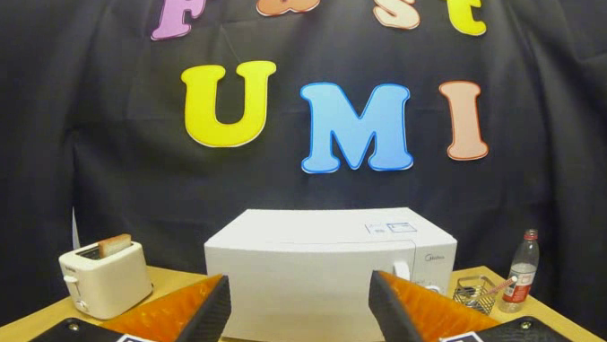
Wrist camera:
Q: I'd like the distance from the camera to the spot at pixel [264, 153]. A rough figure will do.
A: about 87 cm
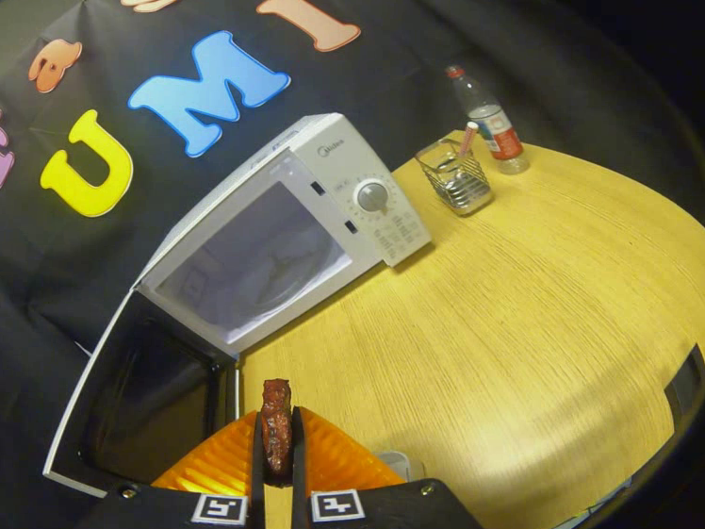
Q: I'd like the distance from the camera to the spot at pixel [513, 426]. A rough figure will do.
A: about 21 cm
